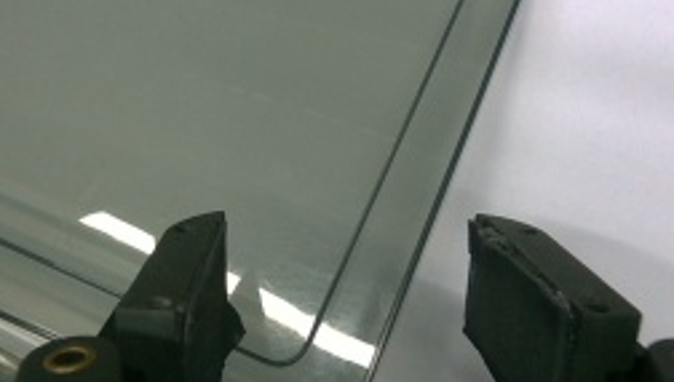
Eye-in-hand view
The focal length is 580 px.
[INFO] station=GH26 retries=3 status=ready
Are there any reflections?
Yes, bright white glare on the clear surface.

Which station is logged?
GH26

Could you check if the point near (108, 76) is closer to the camera than 30 centimeters? (Y/N)
Y

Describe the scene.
A large clear, greenish-grey item with a straight edge and an inner line with a rounded corner lies on a pale surface. Two black gripper fingers reach in from the bottom, one over the clear item and the other over the pale surface.

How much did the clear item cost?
The photo doesn't show its price, so I can't tell.

